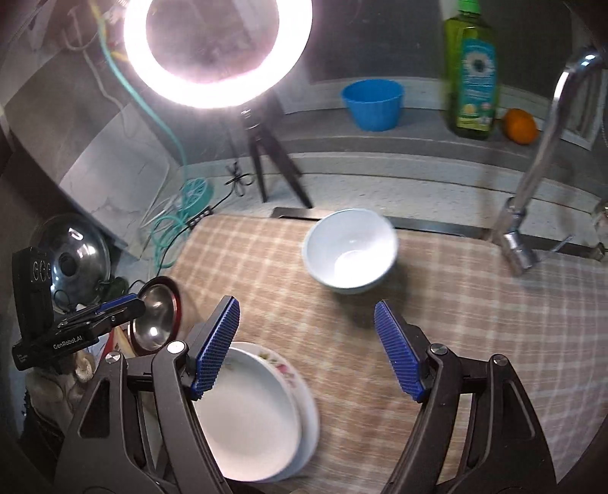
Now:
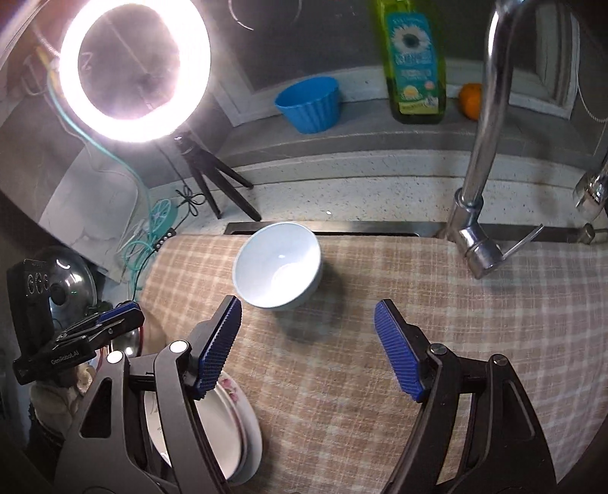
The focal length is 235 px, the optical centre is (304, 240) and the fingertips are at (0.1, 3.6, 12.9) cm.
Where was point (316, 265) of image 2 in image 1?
[392, 252]
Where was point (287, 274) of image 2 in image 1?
[354, 260]
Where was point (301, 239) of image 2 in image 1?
[375, 226]
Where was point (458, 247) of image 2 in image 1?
[501, 250]
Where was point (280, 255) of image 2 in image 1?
[351, 240]
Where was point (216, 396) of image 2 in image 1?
[274, 380]
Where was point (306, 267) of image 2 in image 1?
[379, 253]
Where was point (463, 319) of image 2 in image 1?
[504, 311]
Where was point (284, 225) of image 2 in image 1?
[357, 211]
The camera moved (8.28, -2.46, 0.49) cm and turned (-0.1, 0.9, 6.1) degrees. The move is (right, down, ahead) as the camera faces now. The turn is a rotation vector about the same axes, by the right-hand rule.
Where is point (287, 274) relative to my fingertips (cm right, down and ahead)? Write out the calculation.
Same point in image 1: (354, 260)
Lens distortion: small
Corrected for the turn = (354, 260) rotated by (0.1, -0.9, -6.1) degrees = (352, 254)
Shift in x = 352 - 287 = 65 px
Pixels from centre = 352 - 304 = 48 px
Depth = (focal length * move right - pixels from centre * move ahead) / shift = (235 * 8.28 - 48 * 0.49) / 65 = (1945.8 - 23.52) / 65 = 1922.28 / 65 = 29.6 cm
Right of the camera ~ -2.3 cm
Down from the camera ~ 4.5 cm
Offset = (right, down, depth) - fingertips = (-2.3, 4.5, 29.6) - (0.1, 3.6, 12.9) = (-2.4, 0.9, 16.7) cm
Would the fingertips close on that exact spot? no
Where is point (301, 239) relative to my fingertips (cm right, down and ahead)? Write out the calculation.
Same point in image 1: (375, 226)
Lens distortion: small
Corrected for the turn = (375, 226) rotated by (0.1, -0.9, -6.1) degrees = (369, 218)
Shift in x = 369 - 301 = 68 px
Pixels from centre = 369 - 304 = 65 px
Depth = (focal length * move right - pixels from centre * move ahead) / shift = (235 * 8.28 - 65 * 0.49) / 68 = (1945.8 - 31.85) / 68 = 1913.95 / 68 = 28.1 cm
Right of the camera = (x - centre x) * depth / focal length = (301 - 304) * 28.1 / 235 = -0.4 cm
Down from the camera = (y - centre y) * depth / focal length = (239 - 240) * 28.1 / 235 = -0.1 cm
Offset = (right, down, depth) - fingertips = (-0.4, -0.1, 28.1) - (0.1, 3.6, 12.9) = (-0.5, -3.7, 15.2) cm
Would the fingertips close on that exact spot? no
